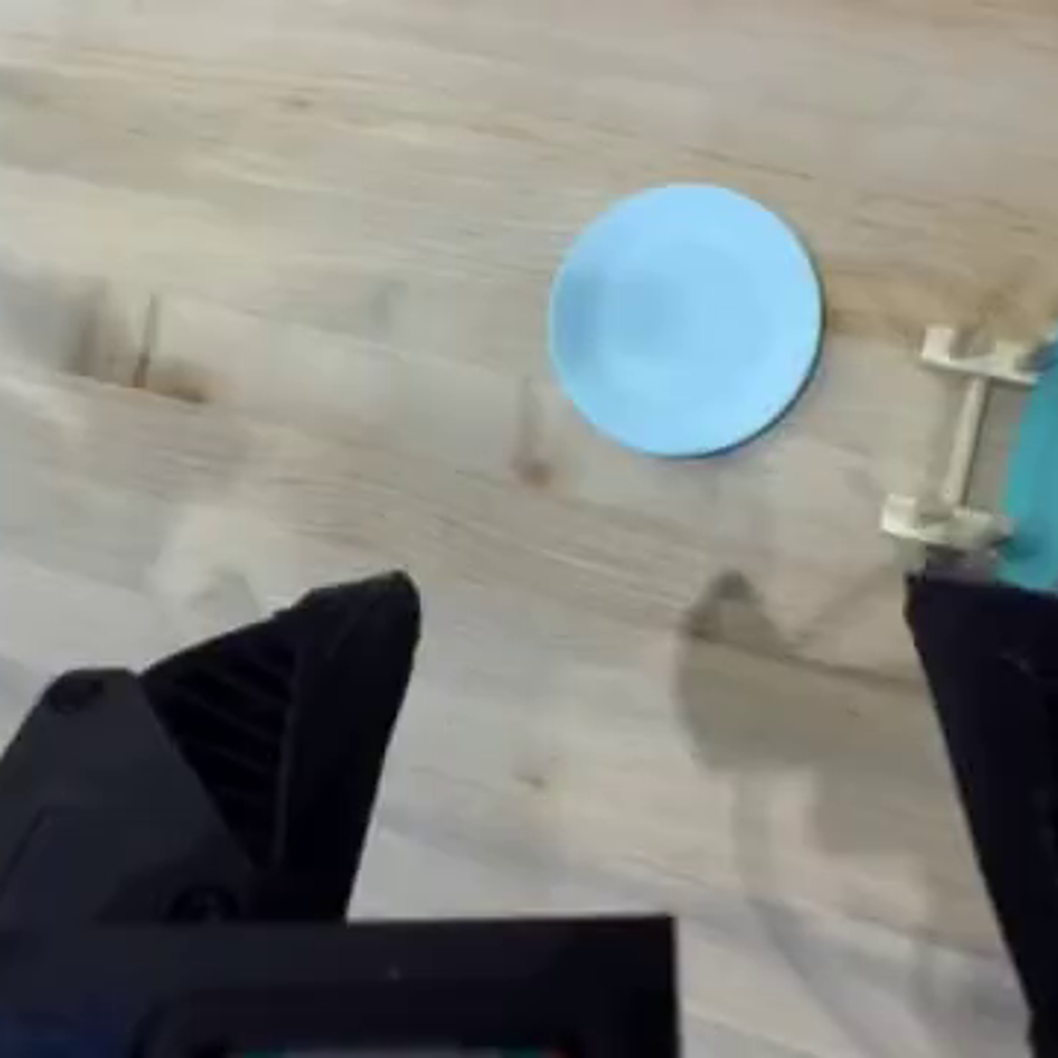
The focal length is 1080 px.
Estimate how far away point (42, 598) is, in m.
0.502
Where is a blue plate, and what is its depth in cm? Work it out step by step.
Pixel: (686, 289)
Edge pixels: (551, 320), (821, 320)
Size in the image = 821 - 551 = 270 px
True size ≈ 11.3 cm
Depth = focal length · true size / size in the image = 1080 · 11.3 / 270 = 45.2 cm
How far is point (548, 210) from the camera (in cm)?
46.9
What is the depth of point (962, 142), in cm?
43.7
